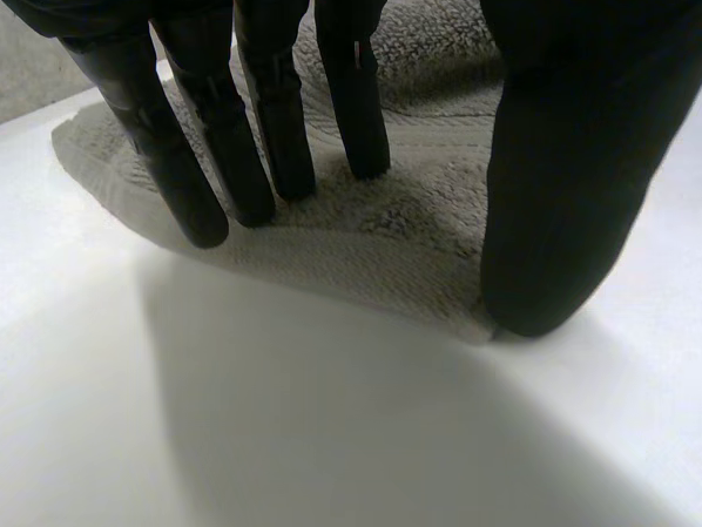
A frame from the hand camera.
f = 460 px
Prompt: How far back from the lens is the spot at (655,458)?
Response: 15.9 centimetres

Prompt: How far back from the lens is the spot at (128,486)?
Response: 18.0 centimetres

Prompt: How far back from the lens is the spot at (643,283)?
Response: 20.8 centimetres

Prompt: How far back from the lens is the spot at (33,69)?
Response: 56.1 centimetres

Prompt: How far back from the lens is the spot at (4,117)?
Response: 56.6 centimetres

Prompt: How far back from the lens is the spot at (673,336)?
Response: 18.9 centimetres

